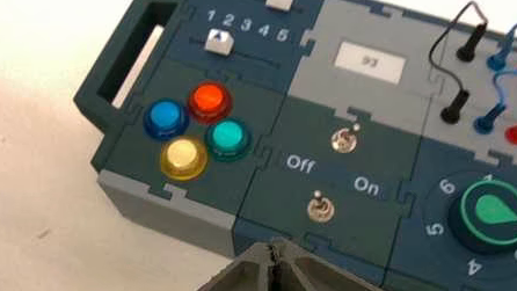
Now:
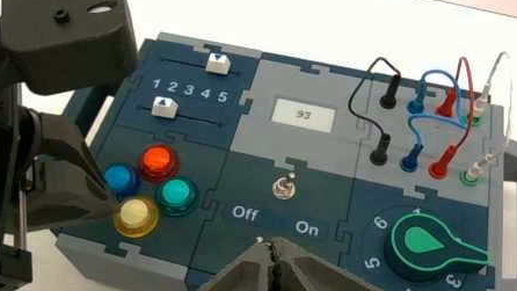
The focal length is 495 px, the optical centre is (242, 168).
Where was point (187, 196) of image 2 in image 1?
[239, 140]
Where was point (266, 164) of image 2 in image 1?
[325, 112]
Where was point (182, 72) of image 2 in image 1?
[240, 4]
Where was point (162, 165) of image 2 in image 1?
[214, 105]
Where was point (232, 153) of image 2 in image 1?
[289, 98]
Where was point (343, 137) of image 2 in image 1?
[412, 90]
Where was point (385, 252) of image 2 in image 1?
[450, 219]
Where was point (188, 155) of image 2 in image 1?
[242, 97]
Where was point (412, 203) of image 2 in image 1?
[483, 168]
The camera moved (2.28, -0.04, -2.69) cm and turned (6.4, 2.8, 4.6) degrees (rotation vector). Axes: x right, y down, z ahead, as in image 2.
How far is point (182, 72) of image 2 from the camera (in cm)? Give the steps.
In image 1: (240, 4)
Lens distortion: small
Without the rotation = (240, 4) rotated by (-6.4, -2.8, -4.6) degrees = (206, 65)
Disparity in x = 206 - 182 = 24 px
Pixels from centre = 206 - 242 = -36 px
Depth = (focal length · move right - pixels from centre · move ahead) / disparity = (495 · 2.28 - (-36) · (-2.69)) / 24 = (1128.6 - 96.84) / 24 = 1031.76 / 24 = 43.0 cm
